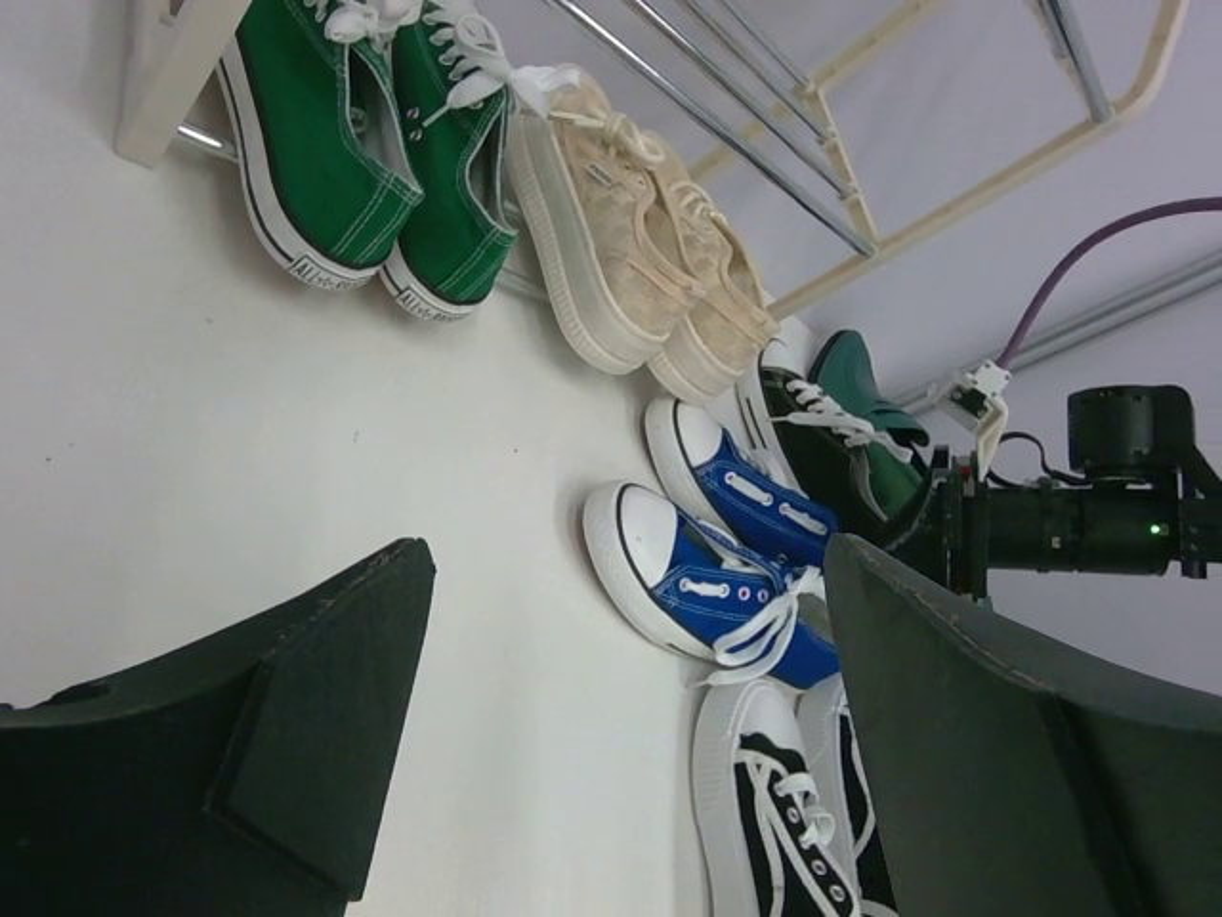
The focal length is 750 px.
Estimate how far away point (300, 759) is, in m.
0.091
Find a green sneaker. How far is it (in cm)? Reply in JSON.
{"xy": [333, 191], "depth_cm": 33.2}
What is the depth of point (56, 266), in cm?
30.8
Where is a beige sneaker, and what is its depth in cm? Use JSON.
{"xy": [604, 230], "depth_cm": 47.7}
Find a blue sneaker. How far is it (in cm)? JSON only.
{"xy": [701, 597], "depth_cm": 48.7}
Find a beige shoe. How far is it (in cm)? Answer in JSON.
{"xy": [711, 348], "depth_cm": 54.1}
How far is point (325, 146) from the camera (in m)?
0.333
